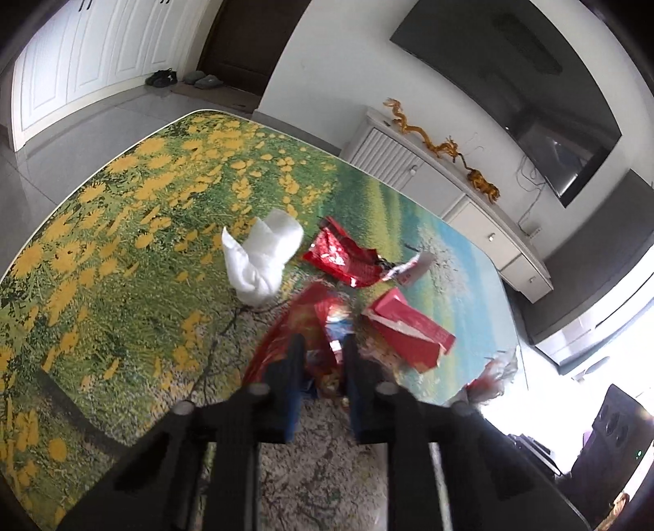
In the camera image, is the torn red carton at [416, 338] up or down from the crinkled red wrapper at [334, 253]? Down
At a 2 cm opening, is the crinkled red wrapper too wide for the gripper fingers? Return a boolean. True
